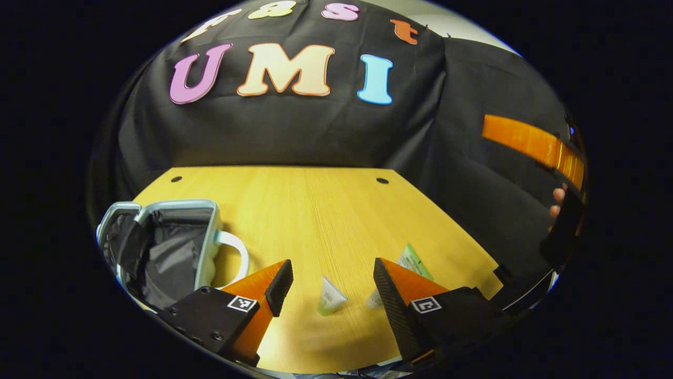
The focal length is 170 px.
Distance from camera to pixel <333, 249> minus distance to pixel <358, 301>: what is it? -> About 10.1 cm
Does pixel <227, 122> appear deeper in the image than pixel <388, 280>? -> Yep
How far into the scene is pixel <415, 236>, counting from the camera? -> About 38.2 cm
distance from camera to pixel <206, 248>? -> About 18.3 cm
